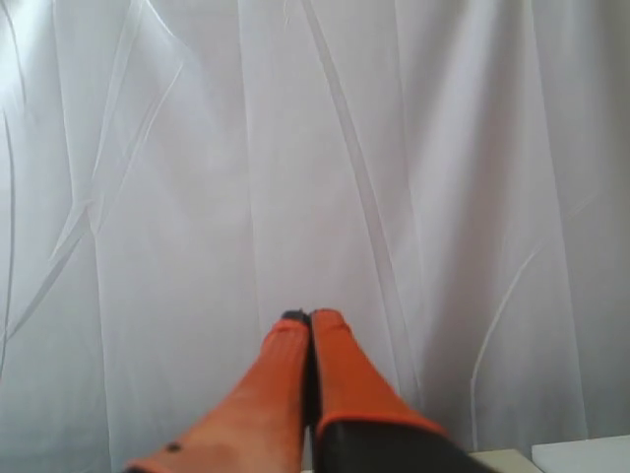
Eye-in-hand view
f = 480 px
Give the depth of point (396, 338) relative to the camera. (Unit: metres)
0.782

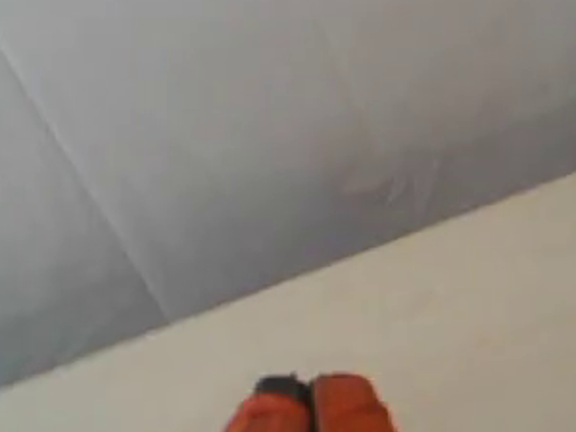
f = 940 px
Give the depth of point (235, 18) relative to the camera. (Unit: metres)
0.747

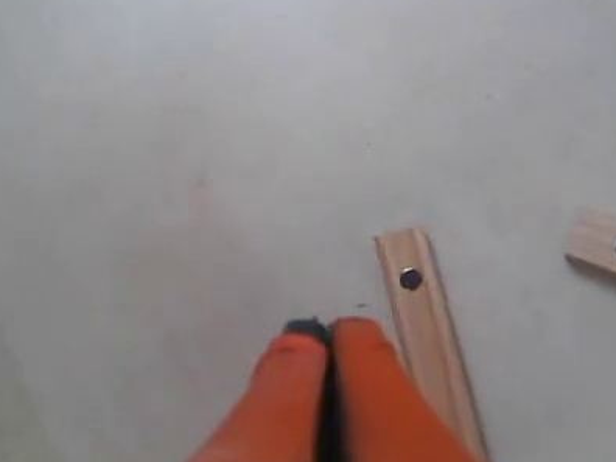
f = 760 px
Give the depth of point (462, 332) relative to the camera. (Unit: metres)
0.255

